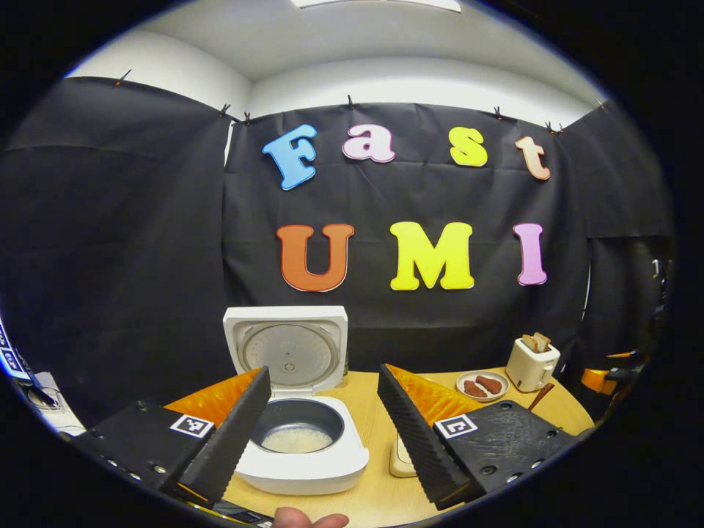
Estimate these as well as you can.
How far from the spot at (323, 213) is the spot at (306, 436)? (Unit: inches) ~33 in.
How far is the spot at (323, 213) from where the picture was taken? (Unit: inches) ~36 in.
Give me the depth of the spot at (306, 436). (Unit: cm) ~36 cm.
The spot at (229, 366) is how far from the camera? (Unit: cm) ~84 cm.
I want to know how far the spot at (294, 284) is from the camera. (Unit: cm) ~92 cm.
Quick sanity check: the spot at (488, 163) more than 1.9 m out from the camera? No.
